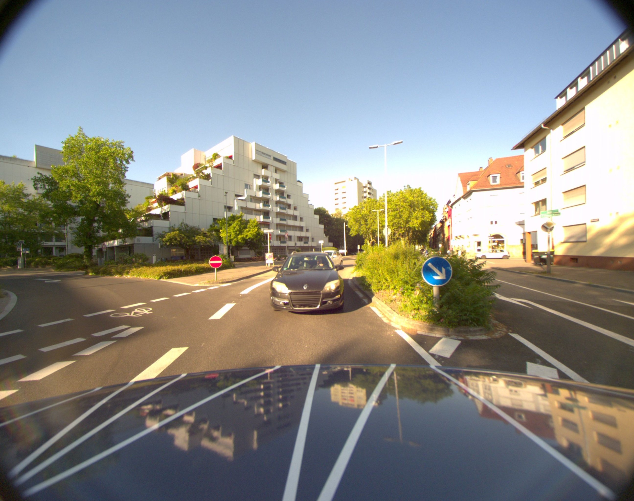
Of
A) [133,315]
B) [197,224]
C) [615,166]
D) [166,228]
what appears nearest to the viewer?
[133,315]

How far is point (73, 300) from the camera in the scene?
8.40 metres

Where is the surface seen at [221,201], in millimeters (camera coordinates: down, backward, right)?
(-10144, -43939, -19099)

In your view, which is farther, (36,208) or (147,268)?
(36,208)

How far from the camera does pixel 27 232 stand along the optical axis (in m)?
43.5

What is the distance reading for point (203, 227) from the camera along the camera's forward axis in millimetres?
41218

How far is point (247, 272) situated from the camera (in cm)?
1655

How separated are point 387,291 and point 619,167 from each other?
59.9 feet

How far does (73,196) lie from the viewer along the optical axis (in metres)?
25.6

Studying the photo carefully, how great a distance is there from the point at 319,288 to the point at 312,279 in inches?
22.7

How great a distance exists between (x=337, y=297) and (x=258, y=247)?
40142 mm

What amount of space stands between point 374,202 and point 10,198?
69259 millimetres

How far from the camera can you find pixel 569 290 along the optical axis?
9064mm

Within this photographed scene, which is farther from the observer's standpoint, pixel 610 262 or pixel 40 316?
pixel 610 262

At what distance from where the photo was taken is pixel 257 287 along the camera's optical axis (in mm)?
9827

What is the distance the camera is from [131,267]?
53.0ft

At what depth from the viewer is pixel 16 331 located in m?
5.02

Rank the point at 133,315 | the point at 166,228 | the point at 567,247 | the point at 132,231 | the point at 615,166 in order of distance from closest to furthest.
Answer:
the point at 133,315
the point at 615,166
the point at 567,247
the point at 132,231
the point at 166,228

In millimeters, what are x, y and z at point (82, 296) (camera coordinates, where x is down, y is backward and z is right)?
(1769, -9163, -9722)

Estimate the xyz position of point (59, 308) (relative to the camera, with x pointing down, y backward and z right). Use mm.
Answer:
(1775, -7153, -8319)

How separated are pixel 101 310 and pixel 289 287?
623 cm

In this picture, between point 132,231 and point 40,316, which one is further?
point 132,231

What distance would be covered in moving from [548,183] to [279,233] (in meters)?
45.7
